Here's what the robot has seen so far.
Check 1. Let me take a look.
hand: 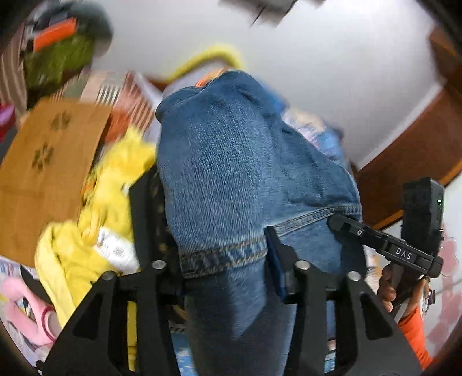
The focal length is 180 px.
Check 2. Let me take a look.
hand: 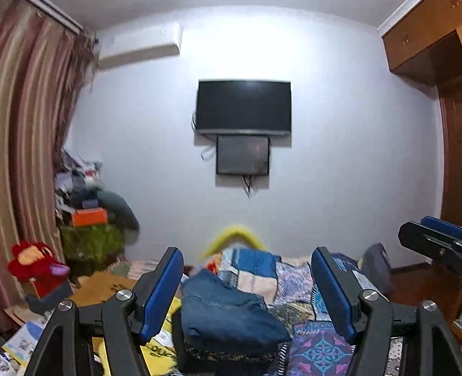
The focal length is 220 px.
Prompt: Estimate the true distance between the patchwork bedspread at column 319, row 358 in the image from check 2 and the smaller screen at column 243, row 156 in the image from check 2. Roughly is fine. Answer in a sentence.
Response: The smaller screen at column 243, row 156 in the image from check 2 lies at a distance from the patchwork bedspread at column 319, row 358 in the image from check 2 of about 1398mm.

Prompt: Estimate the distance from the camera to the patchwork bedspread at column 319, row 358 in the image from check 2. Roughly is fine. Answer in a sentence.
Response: Judging by eye, the patchwork bedspread at column 319, row 358 in the image from check 2 is 393mm from the camera.

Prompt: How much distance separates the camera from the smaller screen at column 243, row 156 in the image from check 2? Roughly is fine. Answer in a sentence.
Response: The camera sees the smaller screen at column 243, row 156 in the image from check 2 at a depth of 1623mm.

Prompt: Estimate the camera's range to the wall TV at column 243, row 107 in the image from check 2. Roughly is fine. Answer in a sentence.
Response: The distance between the lens and the wall TV at column 243, row 107 in the image from check 2 is 1601mm.

